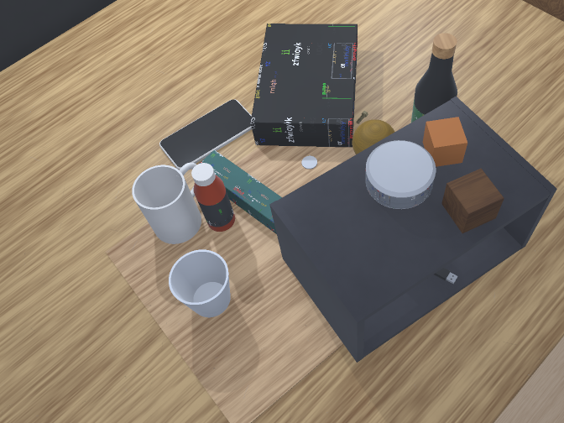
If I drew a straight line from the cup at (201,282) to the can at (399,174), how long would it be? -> 13.1 inches
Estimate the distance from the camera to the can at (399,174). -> 26.9 inches
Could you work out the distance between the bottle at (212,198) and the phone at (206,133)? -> 8.2 inches
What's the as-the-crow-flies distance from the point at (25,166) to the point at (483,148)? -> 29.2 inches
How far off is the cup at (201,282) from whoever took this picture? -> 33.0 inches
